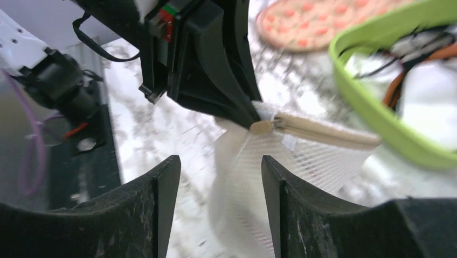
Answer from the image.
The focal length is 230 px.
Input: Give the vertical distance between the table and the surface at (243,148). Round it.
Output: 16 cm
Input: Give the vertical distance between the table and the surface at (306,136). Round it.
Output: 19 cm
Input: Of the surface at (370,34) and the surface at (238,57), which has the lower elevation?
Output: the surface at (370,34)
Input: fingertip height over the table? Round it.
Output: 21 cm
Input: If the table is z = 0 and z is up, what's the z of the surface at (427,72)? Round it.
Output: 9 cm
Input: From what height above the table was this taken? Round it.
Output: 35 cm
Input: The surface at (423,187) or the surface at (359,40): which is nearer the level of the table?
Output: the surface at (423,187)
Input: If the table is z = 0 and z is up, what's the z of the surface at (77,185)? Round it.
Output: 0 cm
